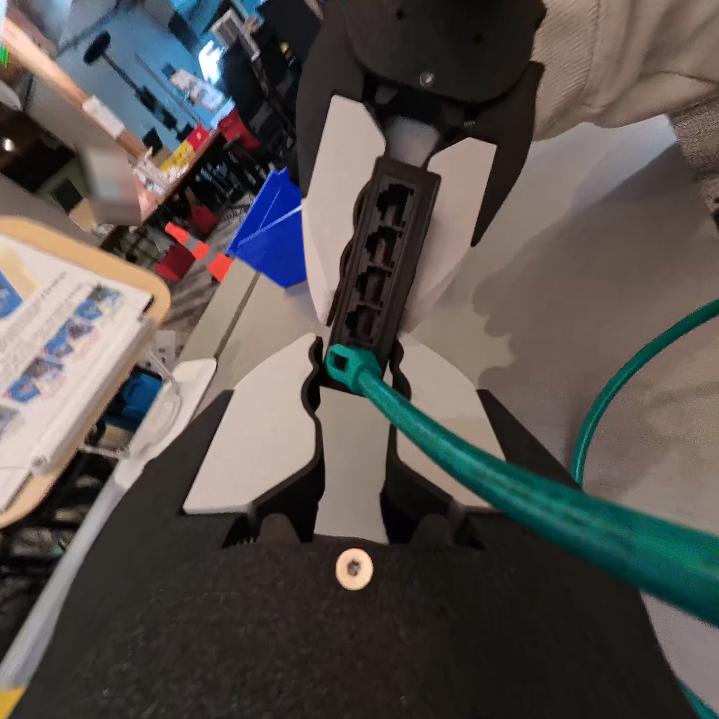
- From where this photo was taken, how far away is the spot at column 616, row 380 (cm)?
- 16.5 centimetres
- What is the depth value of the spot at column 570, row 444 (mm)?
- 177 millimetres
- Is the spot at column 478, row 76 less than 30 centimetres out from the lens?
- yes
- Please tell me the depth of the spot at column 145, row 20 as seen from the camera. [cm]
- 475.5 centimetres
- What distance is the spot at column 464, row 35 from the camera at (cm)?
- 11.4 centimetres
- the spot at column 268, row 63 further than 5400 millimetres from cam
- no
